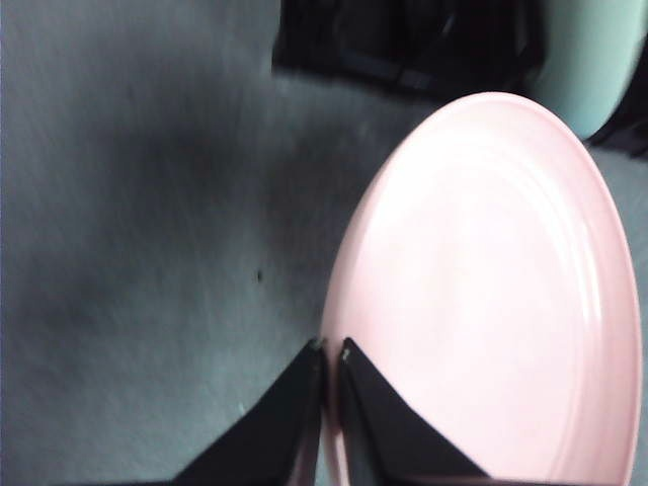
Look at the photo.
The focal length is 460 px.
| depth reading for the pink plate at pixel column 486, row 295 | 0.21m |
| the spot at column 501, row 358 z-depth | 0.21m |
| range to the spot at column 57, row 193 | 0.23m |
